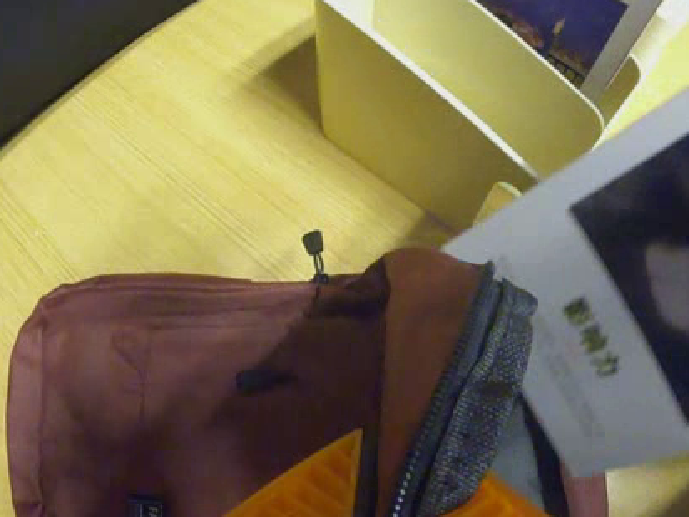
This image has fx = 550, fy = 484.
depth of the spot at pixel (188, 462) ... 286 millimetres
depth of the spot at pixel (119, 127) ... 460 millimetres
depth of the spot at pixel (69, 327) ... 286 millimetres
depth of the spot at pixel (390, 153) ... 404 millimetres
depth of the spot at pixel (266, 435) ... 299 millimetres
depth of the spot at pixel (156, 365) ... 298 millimetres
